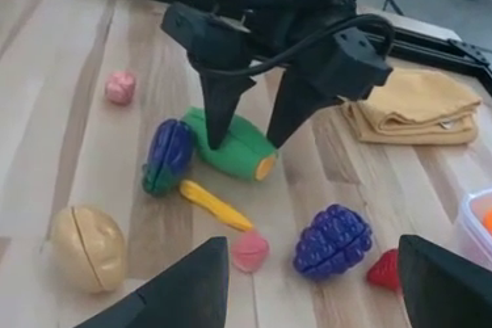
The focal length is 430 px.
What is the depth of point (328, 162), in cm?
43.9
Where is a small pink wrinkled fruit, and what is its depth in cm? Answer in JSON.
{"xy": [251, 247], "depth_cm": 31.1}
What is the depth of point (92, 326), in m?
0.063
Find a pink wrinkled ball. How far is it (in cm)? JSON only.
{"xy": [120, 89], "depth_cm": 38.6}
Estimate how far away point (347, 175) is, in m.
0.433
